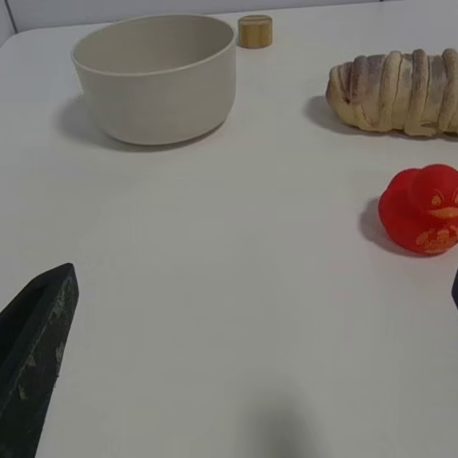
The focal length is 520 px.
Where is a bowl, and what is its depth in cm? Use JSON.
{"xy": [154, 75], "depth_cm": 30.8}
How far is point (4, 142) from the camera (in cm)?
38.6
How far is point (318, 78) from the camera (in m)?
0.41
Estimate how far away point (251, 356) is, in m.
0.23
